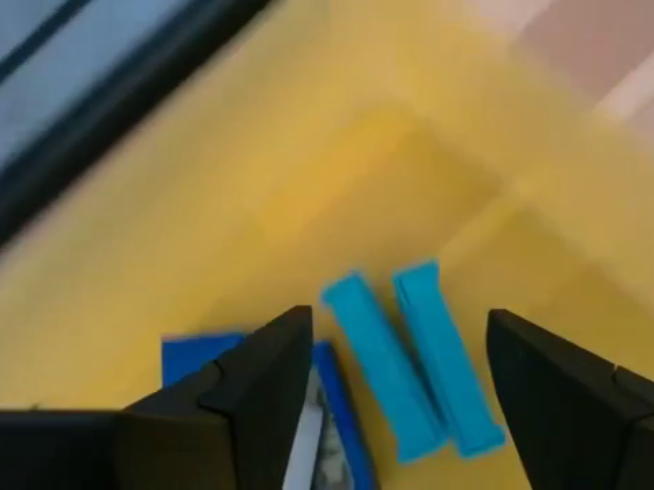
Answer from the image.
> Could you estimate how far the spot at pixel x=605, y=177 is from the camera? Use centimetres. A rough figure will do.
Approximately 17 centimetres.
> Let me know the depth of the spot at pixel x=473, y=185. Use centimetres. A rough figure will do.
It's about 18 centimetres away.
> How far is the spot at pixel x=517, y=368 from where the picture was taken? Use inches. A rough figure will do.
3 inches.
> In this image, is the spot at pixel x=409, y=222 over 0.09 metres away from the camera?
yes
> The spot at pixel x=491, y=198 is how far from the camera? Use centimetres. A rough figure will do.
Somewhere near 18 centimetres.
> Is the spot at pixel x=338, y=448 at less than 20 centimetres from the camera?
yes
